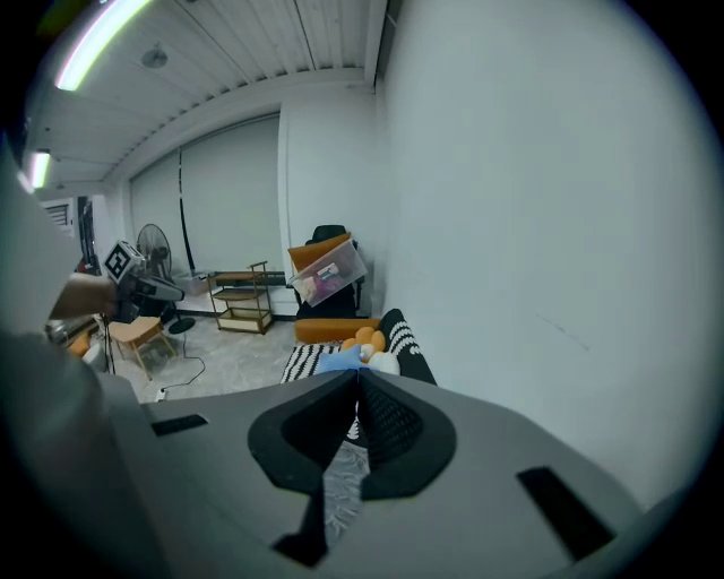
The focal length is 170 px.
Prompt: Need depth of the spot at pixel column 346, row 175 from the camera.
A: 2.8 m
B: 4.9 m
C: 1.6 m
D: 0.9 m
Response: C

Prompt: I need to know: is the spot at pixel column 257, row 285 over 2.6 m from the camera?
A: No
B: Yes
Response: A

Prompt: is the spot at pixel column 335, row 249 closer than 0.7 m to the camera
A: Yes
B: No
Response: B

Prompt: What is the depth value of the spot at pixel column 207, row 284?
A: 1.8 m
B: 3.5 m
Response: A

Prompt: How far does the camera sit from the spot at pixel column 402, row 192?
A: 0.6 m
B: 1.0 m
Response: B

Prompt: What is the direct line distance between the spot at pixel column 346, row 175 and the spot at pixel column 514, row 293?
A: 1.8 m
B: 1.1 m
C: 3.0 m
Response: A

